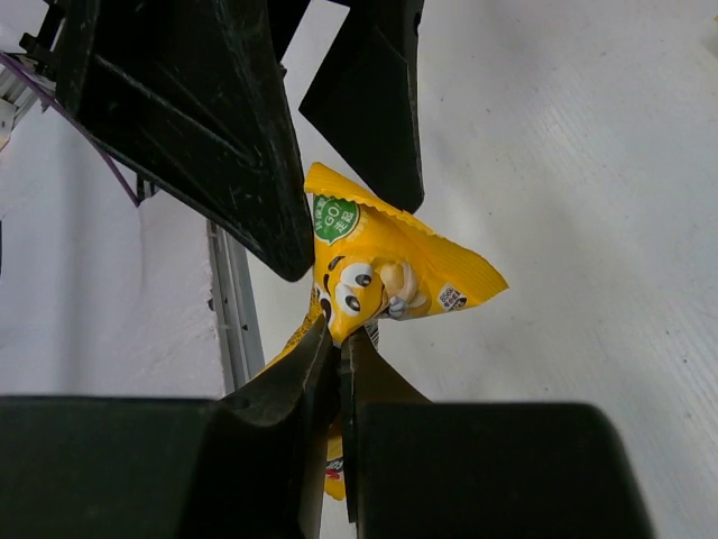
The yellow pack located at (393, 275) sits 5 inches from the camera.
The z-distance from the camera to the point at (329, 82) is 8 inches.
The z-distance from the camera to the point at (427, 156) is 12 inches.
The distance from the camera to the point at (664, 508) comes out to 7 inches.
The distance from the camera to the point at (627, 231) comes out to 9 inches.
The distance from the camera to the point at (206, 124) comes out to 5 inches.
Along the camera's viewing axis, the point at (309, 81) is 15 inches out.
